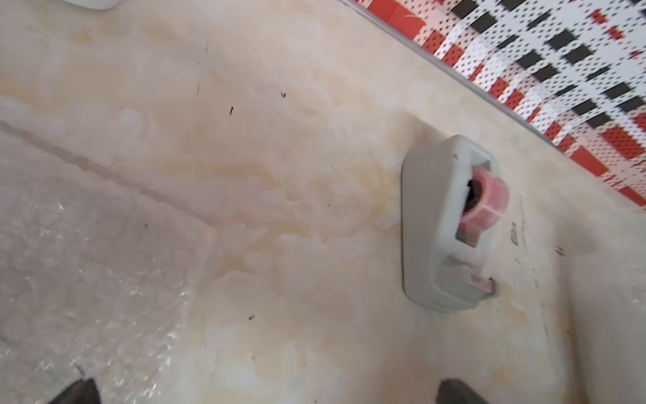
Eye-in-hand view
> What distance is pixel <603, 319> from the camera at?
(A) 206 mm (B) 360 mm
(B) 360 mm
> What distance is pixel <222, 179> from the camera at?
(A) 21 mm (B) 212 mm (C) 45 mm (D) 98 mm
(B) 212 mm
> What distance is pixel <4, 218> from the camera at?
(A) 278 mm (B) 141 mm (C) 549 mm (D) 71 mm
(B) 141 mm
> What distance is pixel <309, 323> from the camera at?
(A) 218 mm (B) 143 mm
(A) 218 mm
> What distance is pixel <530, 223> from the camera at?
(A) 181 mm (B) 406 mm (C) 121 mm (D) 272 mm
(B) 406 mm
